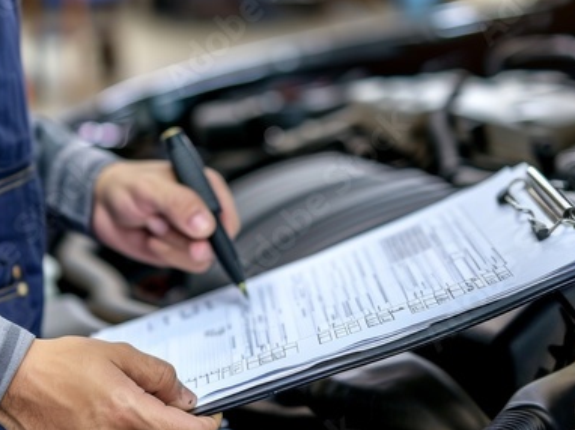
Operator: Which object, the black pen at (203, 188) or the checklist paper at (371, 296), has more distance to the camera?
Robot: The black pen
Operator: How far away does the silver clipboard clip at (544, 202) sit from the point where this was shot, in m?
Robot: 0.917 meters
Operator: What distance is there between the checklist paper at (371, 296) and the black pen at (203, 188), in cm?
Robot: 19.4 centimeters
